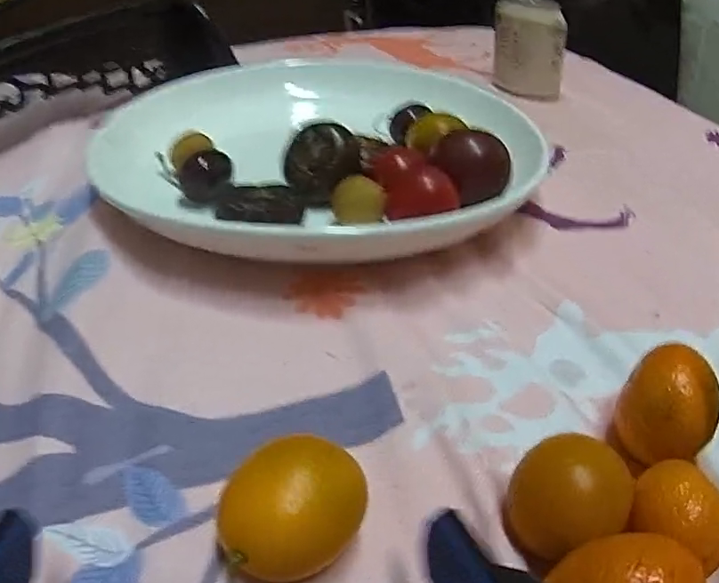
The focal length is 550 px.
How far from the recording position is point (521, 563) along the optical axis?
137 millimetres

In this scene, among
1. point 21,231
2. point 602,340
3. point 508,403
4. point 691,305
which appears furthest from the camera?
point 21,231

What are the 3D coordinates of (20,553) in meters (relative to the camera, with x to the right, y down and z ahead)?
(-0.063, 0.050, 0.081)

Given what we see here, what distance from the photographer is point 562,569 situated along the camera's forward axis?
111 millimetres

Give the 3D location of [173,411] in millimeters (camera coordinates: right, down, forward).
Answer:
(-62, 40, 174)

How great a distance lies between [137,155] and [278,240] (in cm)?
15.3

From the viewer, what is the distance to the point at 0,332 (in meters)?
0.201

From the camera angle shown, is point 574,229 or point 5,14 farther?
point 5,14

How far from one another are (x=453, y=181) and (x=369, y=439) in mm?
132

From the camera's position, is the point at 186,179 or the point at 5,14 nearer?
the point at 186,179

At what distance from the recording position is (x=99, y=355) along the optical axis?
19.2 centimetres

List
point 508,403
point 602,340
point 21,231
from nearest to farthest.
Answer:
point 508,403
point 602,340
point 21,231

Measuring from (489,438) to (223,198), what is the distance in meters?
0.144

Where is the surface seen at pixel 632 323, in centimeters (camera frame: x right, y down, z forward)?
(12.5, 1.0, 22.6)

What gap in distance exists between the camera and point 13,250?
251mm

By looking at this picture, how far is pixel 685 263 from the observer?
266 millimetres

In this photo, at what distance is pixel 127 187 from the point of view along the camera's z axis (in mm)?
265

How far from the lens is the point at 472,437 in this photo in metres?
0.174

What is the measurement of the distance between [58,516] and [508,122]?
318 millimetres

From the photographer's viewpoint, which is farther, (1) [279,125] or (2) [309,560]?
(1) [279,125]

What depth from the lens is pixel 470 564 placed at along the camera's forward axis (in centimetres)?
9.1

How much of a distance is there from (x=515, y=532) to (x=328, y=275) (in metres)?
0.133

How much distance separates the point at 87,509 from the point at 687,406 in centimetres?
19.0
